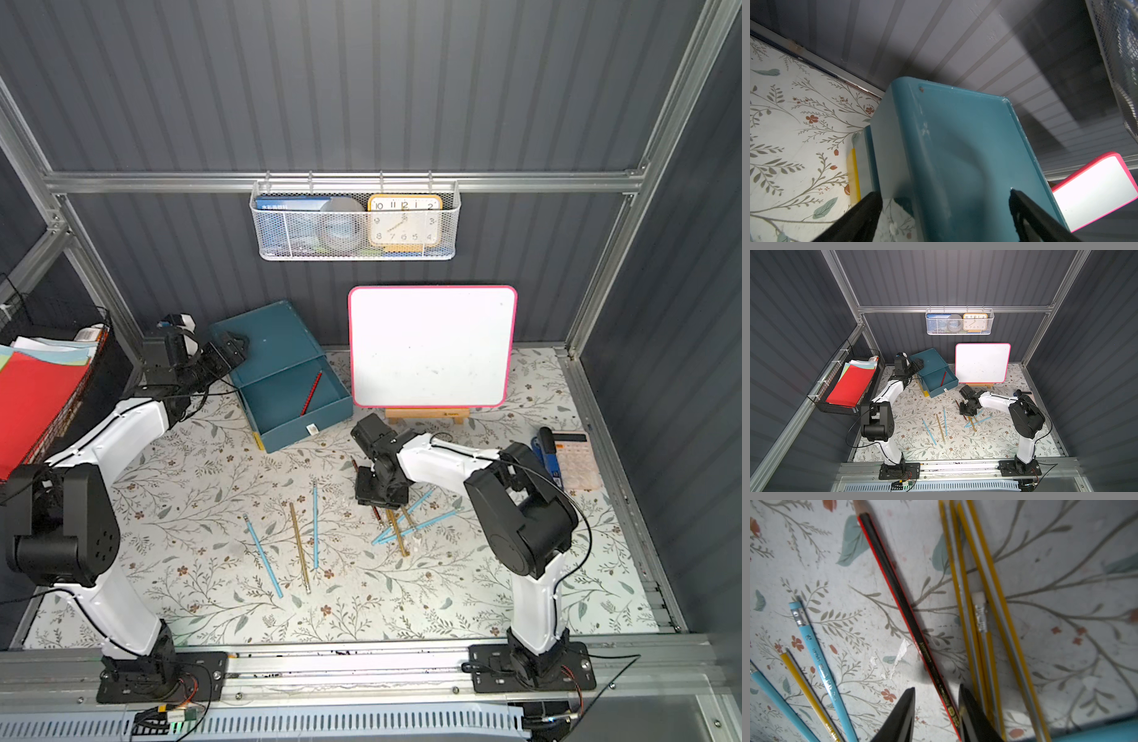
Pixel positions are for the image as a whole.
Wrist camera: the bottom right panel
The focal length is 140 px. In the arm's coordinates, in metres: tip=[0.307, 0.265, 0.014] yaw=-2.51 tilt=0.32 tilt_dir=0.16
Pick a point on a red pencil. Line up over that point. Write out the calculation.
Red pencil: pixel (897, 590)
Going straight down, the gripper lands at: (939, 694)
Error right in the image: about -0.026 m
Error up in the image: about 0.067 m
Image right, in the arm's axes = (cos(yaw), sin(yaw)) = (cos(-2.51), sin(-2.51)) = (-0.807, -0.590)
Image up, in the arm's axes = (-sin(yaw), cos(yaw)) = (0.590, -0.807)
Move = error right * image right + error up * image up = -0.026 * (-0.807, -0.590) + 0.067 * (0.590, -0.807) = (0.061, -0.039) m
Goal = tip + move = (0.307, 0.265) + (0.061, -0.039) = (0.368, 0.226) m
Distance to move = sqrt(0.061^2 + (-0.039)^2) = 0.072 m
Already lined up (within 0.02 m)? 0.072 >= 0.02, so no
